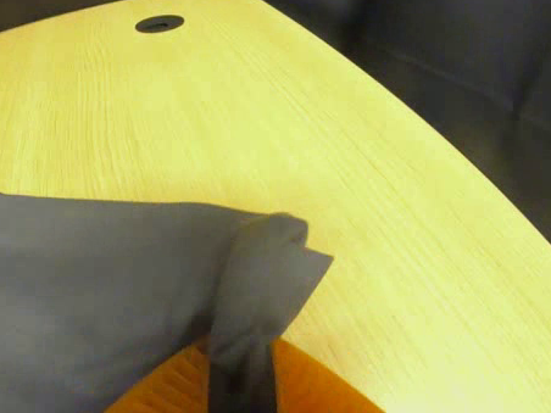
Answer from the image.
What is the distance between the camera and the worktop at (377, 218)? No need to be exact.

About 8 in

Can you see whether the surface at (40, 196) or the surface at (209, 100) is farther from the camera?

The surface at (209, 100)

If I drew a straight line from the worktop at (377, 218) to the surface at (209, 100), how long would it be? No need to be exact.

About 6 in

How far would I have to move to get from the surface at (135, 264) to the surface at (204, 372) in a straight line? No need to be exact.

About 3 in

